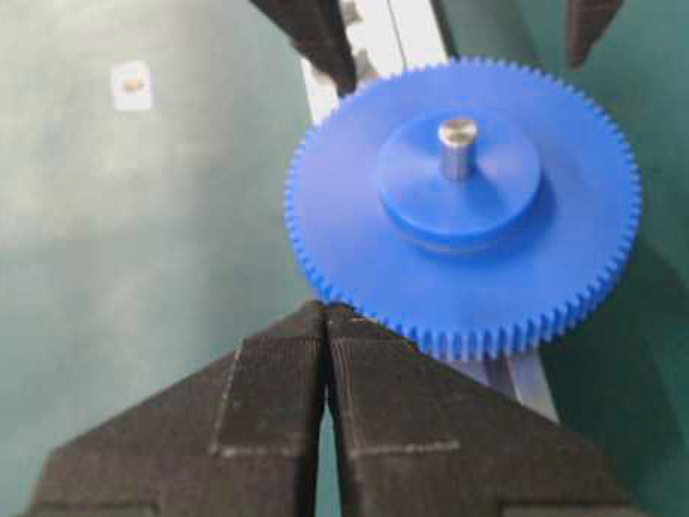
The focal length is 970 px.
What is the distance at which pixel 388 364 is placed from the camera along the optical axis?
119mm

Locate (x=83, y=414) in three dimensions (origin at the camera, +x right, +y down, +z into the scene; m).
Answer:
(-0.095, 0.057, 0.351)

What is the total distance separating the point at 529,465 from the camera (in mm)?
90

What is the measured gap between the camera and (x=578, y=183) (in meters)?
0.309

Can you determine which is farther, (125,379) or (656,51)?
(656,51)

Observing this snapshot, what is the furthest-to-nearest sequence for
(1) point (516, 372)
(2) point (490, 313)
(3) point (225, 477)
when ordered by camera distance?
1. (1) point (516, 372)
2. (2) point (490, 313)
3. (3) point (225, 477)

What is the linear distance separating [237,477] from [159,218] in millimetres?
318

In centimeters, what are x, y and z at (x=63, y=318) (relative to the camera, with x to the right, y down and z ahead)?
(-10.9, 2.3, 37.5)

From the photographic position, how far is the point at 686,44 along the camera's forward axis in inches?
16.41

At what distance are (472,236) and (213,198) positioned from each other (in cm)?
14.1

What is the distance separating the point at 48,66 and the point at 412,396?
0.389m

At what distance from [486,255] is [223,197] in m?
0.137

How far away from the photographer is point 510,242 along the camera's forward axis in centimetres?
30.2

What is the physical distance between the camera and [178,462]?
0.091 metres

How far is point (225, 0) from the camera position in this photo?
1.523 ft

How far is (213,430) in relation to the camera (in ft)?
0.326

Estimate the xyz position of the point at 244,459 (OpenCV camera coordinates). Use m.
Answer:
(-0.010, 0.019, 0.093)

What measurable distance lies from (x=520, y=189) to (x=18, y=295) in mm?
205

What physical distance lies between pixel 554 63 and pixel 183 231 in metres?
0.172

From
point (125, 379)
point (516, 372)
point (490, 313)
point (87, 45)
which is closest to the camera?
point (490, 313)

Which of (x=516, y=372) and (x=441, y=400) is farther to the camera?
(x=516, y=372)

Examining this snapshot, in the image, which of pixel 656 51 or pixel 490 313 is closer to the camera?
pixel 490 313

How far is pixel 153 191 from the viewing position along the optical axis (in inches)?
15.98
